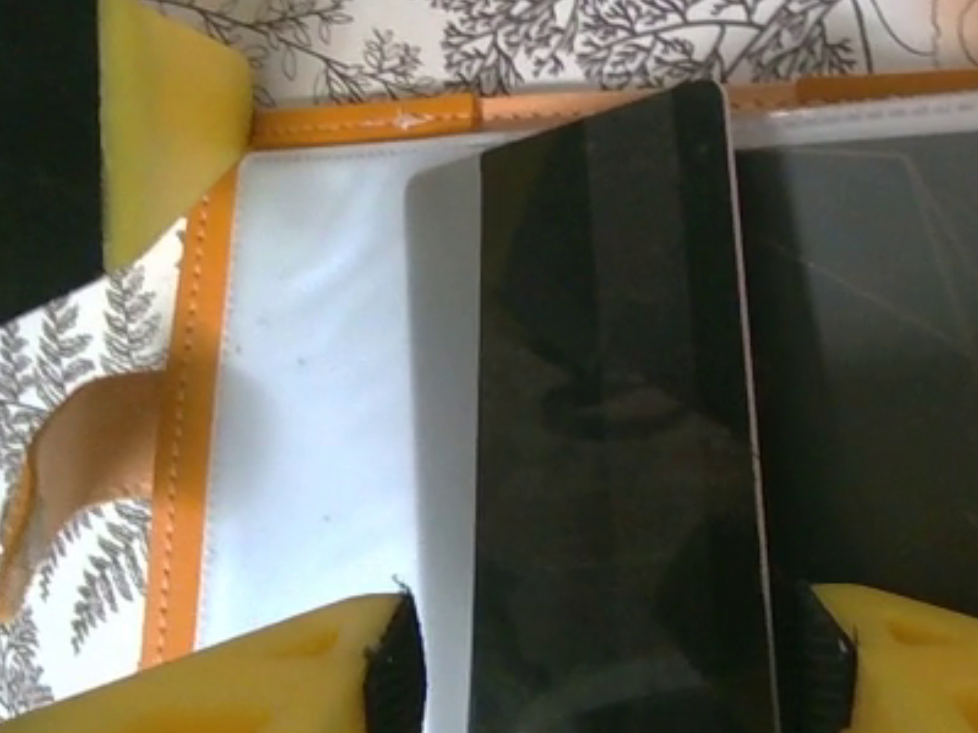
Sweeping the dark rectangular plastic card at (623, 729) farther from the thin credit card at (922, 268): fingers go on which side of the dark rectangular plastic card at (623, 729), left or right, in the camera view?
right
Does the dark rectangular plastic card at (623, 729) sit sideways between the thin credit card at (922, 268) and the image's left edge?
yes
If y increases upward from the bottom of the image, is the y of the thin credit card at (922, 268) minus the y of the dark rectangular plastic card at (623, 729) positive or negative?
positive
